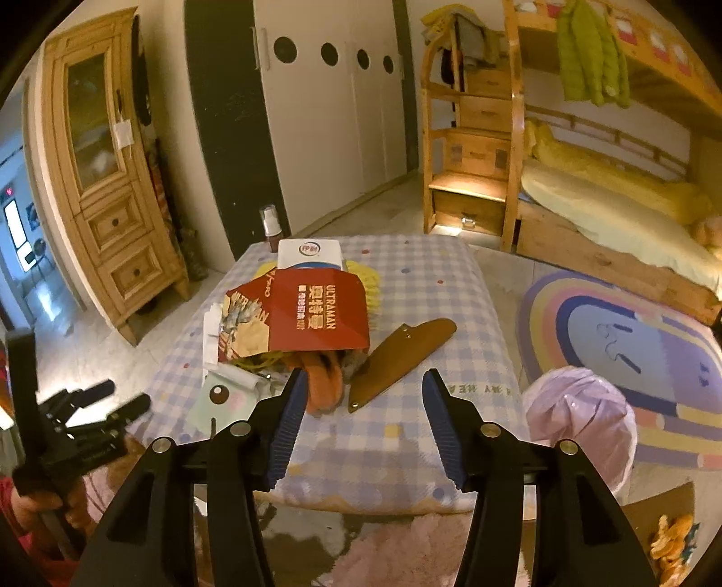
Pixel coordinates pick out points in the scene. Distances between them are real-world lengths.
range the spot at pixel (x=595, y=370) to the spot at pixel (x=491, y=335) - 0.726 meters
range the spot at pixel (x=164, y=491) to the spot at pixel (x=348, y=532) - 0.611 meters
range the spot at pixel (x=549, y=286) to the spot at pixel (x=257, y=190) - 1.409 meters
